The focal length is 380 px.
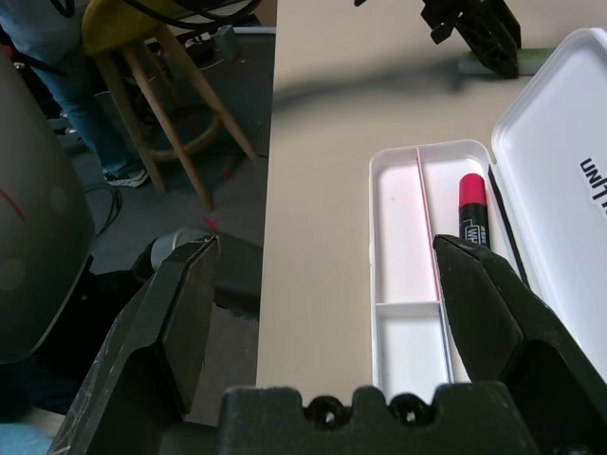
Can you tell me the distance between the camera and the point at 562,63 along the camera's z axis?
21.9 centimetres

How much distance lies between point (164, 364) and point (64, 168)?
265mm

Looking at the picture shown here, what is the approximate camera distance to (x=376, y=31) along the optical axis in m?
0.469

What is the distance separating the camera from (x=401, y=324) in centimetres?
21.3

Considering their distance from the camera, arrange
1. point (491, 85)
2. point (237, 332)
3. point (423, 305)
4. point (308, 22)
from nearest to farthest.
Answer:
point (423, 305) < point (491, 85) < point (308, 22) < point (237, 332)

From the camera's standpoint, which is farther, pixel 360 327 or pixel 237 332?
pixel 237 332

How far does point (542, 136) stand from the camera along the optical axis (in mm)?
227

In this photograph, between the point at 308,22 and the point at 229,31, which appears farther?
the point at 229,31

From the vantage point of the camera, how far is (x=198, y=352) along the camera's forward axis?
0.098 metres

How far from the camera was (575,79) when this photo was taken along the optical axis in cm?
21.3

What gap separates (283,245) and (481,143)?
16.5cm

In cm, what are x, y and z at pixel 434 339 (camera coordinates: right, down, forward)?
(7.4, 6.1, 20.2)

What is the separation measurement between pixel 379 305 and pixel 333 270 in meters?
0.049

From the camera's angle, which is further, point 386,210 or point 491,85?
point 491,85

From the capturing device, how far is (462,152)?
284 millimetres

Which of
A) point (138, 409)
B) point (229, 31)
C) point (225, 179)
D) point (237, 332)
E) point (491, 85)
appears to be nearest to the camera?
point (138, 409)

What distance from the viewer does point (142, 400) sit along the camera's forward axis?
0.250 ft

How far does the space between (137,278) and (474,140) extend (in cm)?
35.9

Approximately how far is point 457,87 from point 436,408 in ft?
1.155

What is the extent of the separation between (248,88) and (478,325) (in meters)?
2.024

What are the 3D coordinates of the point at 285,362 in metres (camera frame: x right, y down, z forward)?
(-0.008, 0.080, 0.222)

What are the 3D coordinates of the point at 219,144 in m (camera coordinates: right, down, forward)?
(-0.356, -0.373, 1.681)

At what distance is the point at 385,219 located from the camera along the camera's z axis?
0.266 m
